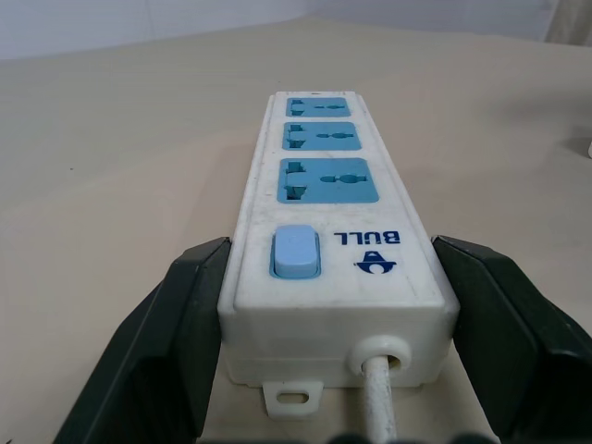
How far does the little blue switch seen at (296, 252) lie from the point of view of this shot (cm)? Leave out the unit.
9.2
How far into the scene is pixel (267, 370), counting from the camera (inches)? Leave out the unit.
3.6
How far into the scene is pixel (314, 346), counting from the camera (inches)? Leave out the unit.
3.5
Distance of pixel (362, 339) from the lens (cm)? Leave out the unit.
8.6
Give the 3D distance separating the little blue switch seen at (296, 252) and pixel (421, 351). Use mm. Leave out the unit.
39
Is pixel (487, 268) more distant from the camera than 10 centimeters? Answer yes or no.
no
